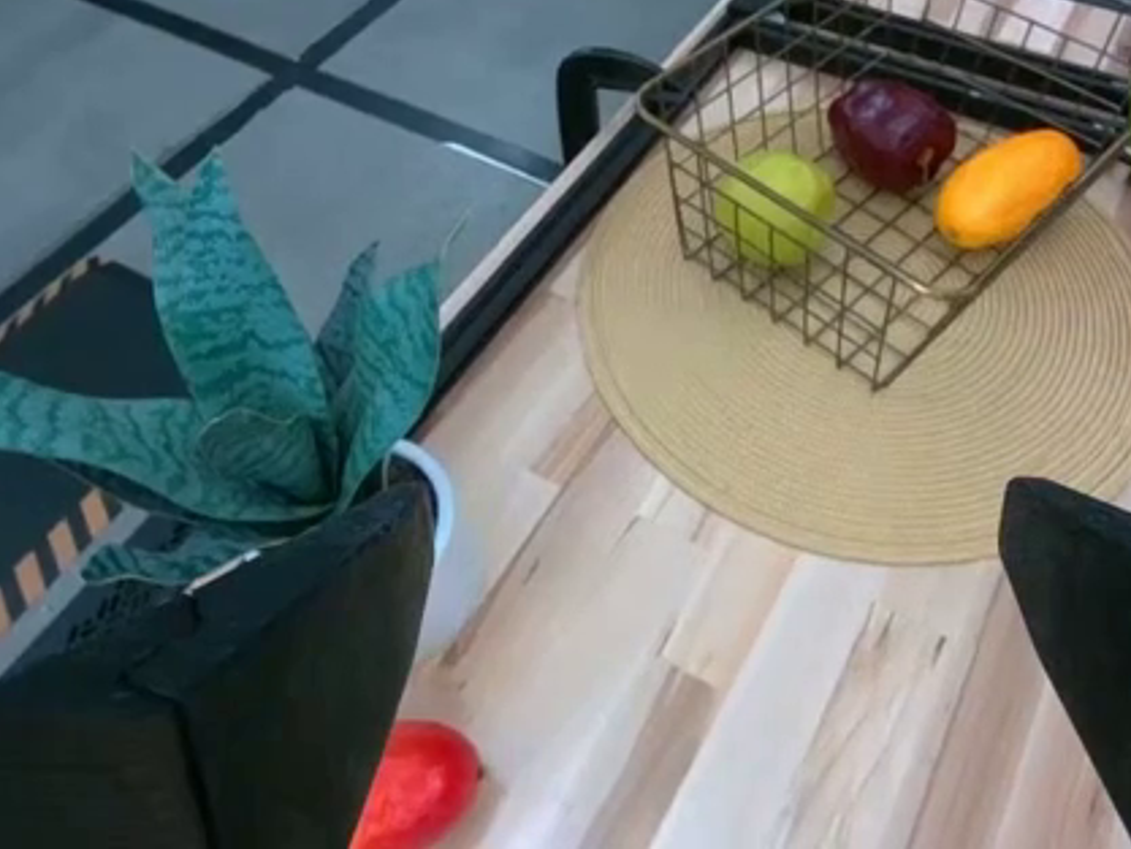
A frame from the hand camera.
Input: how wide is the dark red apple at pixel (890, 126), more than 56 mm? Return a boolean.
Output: true
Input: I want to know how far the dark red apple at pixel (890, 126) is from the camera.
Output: 58 cm
